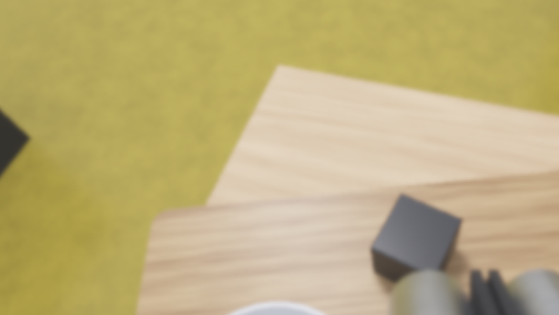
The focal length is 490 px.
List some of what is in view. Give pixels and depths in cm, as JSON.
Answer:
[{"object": "cube", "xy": [414, 239], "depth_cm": 35.9}]

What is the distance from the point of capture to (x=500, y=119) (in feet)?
1.530

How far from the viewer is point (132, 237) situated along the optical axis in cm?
125.6

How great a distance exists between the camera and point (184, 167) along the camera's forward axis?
4.411ft

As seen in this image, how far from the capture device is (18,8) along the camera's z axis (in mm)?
1856

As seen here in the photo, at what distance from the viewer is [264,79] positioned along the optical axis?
4.812 ft

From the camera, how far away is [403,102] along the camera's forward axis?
50.4 centimetres
